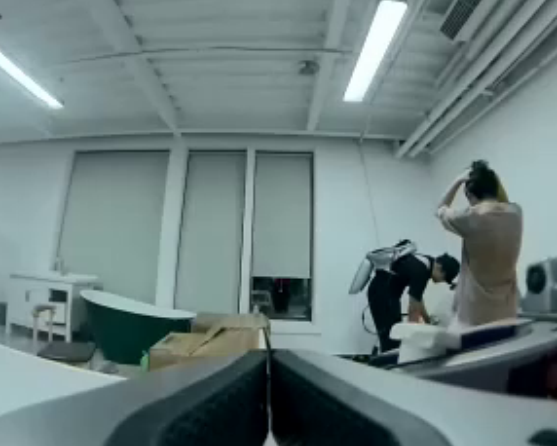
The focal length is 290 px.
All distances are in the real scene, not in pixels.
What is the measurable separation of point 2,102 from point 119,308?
2.767m

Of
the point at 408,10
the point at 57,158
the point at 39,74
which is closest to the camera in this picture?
the point at 408,10

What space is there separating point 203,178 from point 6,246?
10.080 ft

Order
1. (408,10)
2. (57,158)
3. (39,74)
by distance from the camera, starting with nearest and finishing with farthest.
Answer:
(408,10)
(39,74)
(57,158)

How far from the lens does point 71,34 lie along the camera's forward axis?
1907 mm

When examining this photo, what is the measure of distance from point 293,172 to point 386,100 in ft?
4.606

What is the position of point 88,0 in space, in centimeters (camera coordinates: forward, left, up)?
(144.4, 128.0, 149.6)

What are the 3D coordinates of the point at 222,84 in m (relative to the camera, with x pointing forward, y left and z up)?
(2.805, 0.568, 1.432)

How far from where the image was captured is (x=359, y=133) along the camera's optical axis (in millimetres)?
3422

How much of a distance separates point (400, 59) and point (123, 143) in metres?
3.479

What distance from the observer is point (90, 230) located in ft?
11.205

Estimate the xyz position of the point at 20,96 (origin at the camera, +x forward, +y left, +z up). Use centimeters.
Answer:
(263.8, 313.4, 150.1)

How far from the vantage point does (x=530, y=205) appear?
79.92 inches

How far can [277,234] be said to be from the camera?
353.8cm

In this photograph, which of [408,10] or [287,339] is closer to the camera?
[408,10]

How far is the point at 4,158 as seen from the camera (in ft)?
11.257

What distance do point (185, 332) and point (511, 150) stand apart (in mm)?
3397

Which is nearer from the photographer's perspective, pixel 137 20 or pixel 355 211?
pixel 137 20

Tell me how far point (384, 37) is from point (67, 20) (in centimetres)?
250.2

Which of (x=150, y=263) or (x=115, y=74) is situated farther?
(x=150, y=263)

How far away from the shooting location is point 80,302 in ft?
9.621

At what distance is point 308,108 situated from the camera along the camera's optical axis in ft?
10.579

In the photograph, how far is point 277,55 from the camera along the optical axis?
237.5 cm
